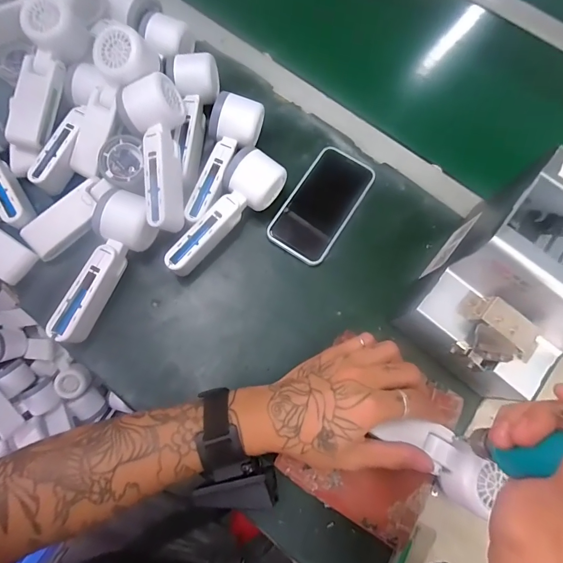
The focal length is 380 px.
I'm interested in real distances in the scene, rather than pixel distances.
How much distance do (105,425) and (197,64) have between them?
39.0 cm

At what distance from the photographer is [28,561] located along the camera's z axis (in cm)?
59.9

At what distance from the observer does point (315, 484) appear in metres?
0.345

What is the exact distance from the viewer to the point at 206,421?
1.050 ft

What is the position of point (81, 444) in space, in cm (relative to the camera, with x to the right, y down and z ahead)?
(-16.2, 13.1, 31.0)

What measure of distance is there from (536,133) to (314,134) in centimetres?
53.5

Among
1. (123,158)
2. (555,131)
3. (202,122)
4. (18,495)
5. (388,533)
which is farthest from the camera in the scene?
(555,131)

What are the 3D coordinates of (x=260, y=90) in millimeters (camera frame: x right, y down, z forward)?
(-28, -249, 475)

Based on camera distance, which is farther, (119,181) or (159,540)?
(159,540)

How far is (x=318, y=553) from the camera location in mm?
367

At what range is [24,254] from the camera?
0.394m

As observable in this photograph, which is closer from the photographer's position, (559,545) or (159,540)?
(559,545)

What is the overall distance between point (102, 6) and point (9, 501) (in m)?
0.517

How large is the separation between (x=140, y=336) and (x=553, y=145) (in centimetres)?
81.9

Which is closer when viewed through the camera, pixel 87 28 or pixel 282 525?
pixel 282 525

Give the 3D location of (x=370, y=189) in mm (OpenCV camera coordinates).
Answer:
(106, -111, 451)

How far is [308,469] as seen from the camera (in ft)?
1.145

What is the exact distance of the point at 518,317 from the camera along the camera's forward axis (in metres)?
0.329

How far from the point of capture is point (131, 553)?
45.8cm

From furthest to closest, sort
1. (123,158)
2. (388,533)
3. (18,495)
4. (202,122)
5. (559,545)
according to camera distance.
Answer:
(202,122) > (123,158) > (388,533) > (18,495) > (559,545)

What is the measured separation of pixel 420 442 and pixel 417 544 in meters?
0.114

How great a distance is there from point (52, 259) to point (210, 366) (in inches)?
8.01

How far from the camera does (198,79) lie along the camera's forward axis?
0.426 meters
